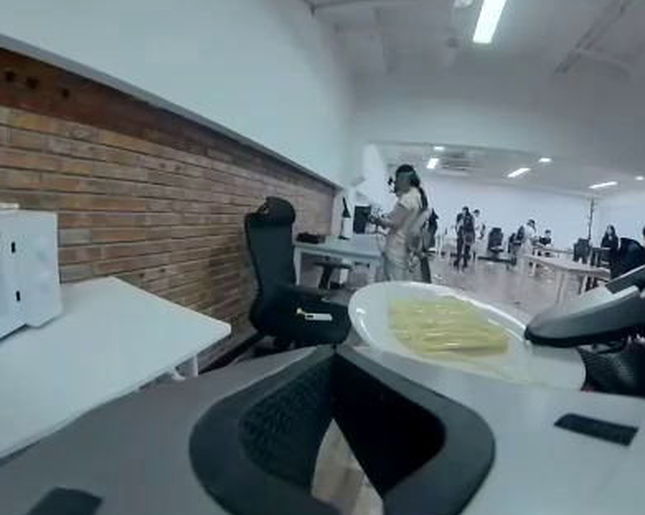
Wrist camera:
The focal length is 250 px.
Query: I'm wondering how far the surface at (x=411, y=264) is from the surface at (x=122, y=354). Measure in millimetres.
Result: 2230 mm.
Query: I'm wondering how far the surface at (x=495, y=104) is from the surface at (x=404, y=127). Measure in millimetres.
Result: 1187 mm.
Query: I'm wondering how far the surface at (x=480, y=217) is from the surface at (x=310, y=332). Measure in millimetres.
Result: 4332 mm.
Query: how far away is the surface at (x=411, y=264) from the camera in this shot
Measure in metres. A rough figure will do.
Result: 2.27 m.
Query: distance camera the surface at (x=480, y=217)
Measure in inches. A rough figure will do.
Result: 165 in.
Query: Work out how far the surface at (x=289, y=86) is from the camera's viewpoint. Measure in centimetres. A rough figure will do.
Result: 148 cm.
